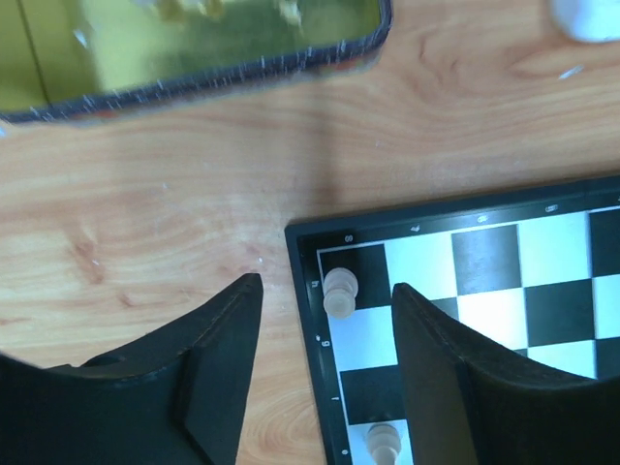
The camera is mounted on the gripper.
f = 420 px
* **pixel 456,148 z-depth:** 20 centimeters
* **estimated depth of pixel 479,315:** 20 centimeters
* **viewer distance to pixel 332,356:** 21 centimeters
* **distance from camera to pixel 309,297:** 21 centimeters
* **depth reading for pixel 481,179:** 21 centimeters
